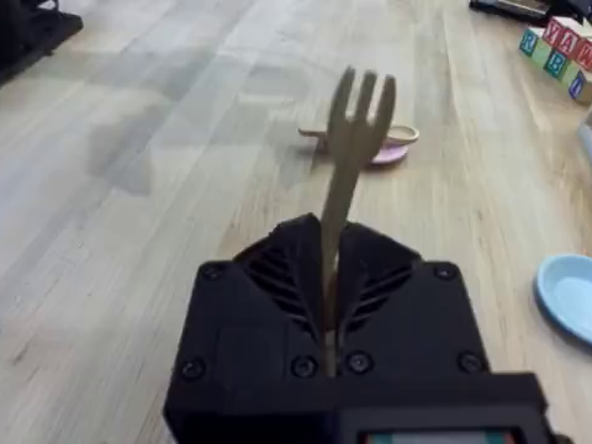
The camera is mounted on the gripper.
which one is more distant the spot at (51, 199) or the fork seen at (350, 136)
the spot at (51, 199)
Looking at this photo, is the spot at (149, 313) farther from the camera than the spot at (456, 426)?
yes
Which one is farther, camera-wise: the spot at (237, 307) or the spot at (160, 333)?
the spot at (160, 333)
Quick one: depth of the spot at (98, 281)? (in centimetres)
28.3 cm
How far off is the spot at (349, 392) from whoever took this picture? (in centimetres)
10.0 cm
